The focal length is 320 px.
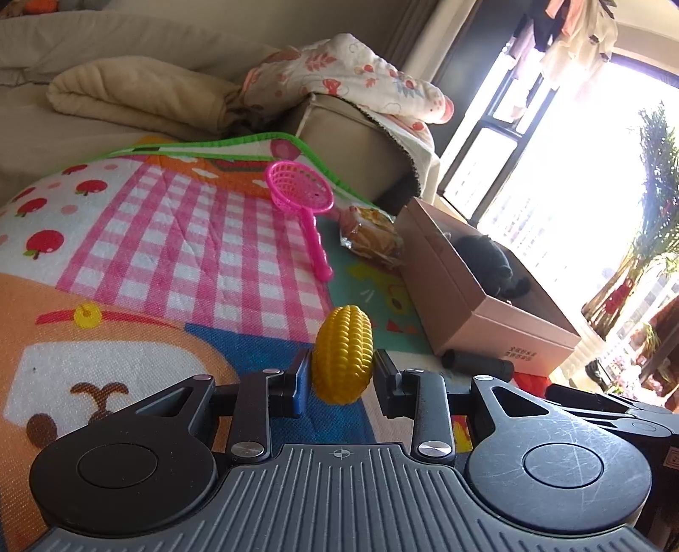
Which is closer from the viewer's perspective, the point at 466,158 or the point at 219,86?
the point at 219,86

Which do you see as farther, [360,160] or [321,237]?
[360,160]

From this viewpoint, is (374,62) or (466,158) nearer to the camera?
(374,62)

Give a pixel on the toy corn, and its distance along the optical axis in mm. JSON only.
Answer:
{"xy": [342, 355], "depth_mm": 129}

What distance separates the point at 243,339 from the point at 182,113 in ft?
1.756

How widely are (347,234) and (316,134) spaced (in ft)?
0.702

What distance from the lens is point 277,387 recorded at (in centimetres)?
9.9

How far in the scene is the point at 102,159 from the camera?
253mm

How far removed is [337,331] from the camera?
14.1 cm

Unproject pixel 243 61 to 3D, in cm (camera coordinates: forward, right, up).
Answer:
(79.3, -30.7, 69.2)

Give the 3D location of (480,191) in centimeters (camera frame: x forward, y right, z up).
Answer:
(279.7, 135.6, 86.6)

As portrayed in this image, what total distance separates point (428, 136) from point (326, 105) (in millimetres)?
249

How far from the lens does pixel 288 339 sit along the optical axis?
199mm

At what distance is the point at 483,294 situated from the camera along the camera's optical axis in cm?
22.8

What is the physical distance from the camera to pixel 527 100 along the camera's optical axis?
2.139 metres

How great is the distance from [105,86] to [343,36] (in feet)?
1.619

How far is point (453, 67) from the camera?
0.859 m

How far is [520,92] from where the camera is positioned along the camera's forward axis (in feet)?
7.284
